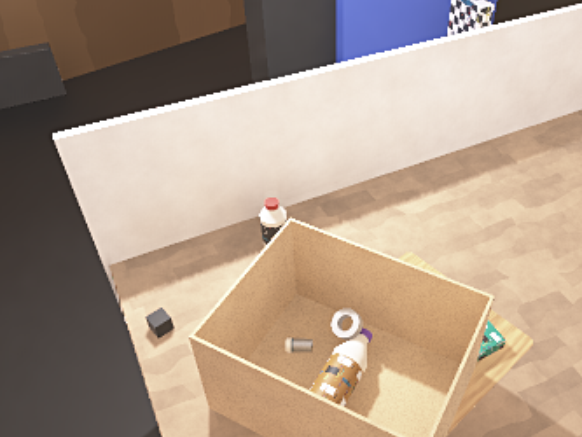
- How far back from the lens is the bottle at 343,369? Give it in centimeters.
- around 109.9 cm
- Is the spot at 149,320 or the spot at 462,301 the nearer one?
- the spot at 462,301
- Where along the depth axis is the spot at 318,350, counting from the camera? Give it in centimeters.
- around 120.9 cm
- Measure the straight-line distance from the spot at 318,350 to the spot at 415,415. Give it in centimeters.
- around 22.3 cm
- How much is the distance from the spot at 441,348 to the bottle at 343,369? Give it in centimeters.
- around 20.7 cm
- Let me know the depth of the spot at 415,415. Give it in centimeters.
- around 109.7 cm
